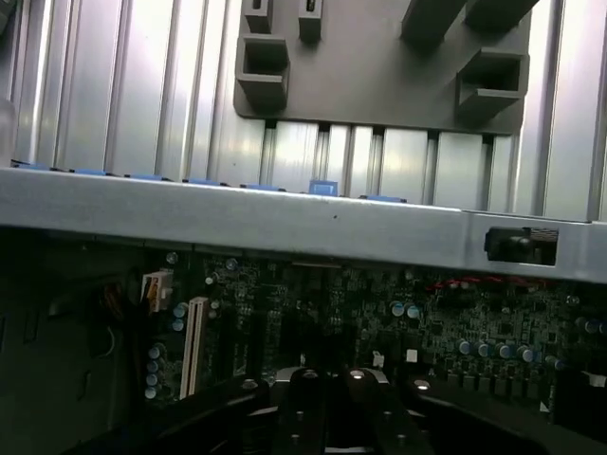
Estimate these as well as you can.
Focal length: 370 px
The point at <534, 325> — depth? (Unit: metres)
0.247 metres
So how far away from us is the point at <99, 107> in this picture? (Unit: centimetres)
28.4 centimetres
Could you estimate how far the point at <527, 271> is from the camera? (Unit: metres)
0.103 metres
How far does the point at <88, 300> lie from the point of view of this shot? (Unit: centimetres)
19.6 centimetres
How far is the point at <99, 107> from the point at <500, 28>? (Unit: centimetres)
30.6 centimetres
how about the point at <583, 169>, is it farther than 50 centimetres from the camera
no
